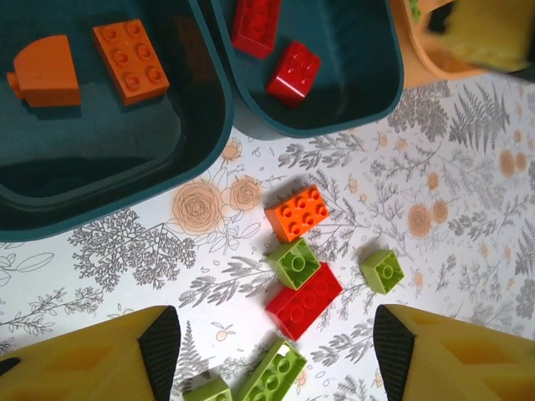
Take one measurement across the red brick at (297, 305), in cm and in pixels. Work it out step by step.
Real size ≈ 6.6 cm
Edge pixels: (278, 326), (331, 270)
Apparent size = √((331 - 278)² + (326 - 270)²) = 77 px
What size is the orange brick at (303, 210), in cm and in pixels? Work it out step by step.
Real size ≈ 5.1 cm
Edge pixels: (273, 228), (322, 200)
Apparent size = √((322 - 273)² + (228 - 200)²) = 56 px
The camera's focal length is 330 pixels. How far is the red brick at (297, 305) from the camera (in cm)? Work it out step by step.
Depth = focal length × real size / apparent size = 330 × 6.6 / 77 = 28.3 cm
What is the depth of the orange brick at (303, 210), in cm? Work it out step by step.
Depth = focal length × real size / apparent size = 330 × 5.1 / 56 = 30.1 cm
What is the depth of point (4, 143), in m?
0.20
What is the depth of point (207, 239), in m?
0.26
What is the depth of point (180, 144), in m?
0.25
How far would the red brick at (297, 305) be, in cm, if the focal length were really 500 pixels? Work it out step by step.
Depth = focal length × real size / apparent size = 500 × 6.6 / 77 = 42.9 cm
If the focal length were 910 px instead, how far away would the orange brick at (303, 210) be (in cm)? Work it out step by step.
Depth = focal length × real size / apparent size = 910 × 5.1 / 56 = 82.9 cm
